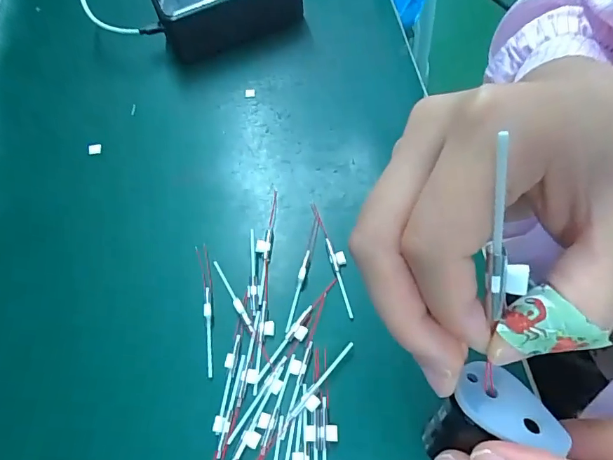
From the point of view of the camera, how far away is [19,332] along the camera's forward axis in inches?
13.29

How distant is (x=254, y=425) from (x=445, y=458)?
0.481ft

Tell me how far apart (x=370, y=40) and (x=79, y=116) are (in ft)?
0.94

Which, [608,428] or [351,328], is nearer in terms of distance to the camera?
[608,428]

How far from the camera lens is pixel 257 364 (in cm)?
27.5

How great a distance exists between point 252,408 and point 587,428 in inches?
7.09

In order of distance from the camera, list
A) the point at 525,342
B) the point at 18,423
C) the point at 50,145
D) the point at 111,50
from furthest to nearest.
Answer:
the point at 111,50
the point at 50,145
the point at 18,423
the point at 525,342

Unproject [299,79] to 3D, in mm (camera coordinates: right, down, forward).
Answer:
(-6, -139, 395)

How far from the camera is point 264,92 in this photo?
38.1 cm

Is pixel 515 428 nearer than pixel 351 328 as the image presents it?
Yes

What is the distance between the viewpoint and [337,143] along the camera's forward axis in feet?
1.17

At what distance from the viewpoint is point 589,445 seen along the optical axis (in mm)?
142

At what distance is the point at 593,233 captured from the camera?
11.6cm

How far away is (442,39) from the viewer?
98.7 cm

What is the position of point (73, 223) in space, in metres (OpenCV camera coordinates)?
(-0.187, -0.005, 0.344)

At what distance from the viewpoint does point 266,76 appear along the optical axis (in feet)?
1.29

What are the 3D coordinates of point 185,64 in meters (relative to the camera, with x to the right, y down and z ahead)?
(-0.112, -0.153, 0.397)

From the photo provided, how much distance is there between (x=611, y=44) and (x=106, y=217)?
36.6cm

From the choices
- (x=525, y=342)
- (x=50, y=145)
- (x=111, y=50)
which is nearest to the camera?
(x=525, y=342)

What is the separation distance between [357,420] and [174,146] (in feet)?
0.83

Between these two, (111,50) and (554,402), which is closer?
(554,402)

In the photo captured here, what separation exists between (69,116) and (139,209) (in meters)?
0.12

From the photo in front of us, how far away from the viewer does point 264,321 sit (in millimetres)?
287
